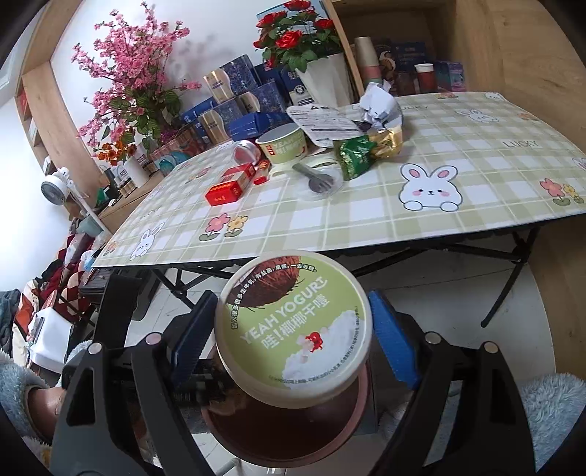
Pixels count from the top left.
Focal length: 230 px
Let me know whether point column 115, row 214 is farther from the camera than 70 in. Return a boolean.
False
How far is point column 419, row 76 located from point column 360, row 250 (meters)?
About 0.707 m.
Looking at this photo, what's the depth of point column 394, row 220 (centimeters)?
About 19.8 cm.
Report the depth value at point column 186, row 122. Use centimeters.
About 101.5 cm.
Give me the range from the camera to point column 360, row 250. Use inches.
About 7.6 in.
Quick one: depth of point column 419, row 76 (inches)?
About 20.1 in.
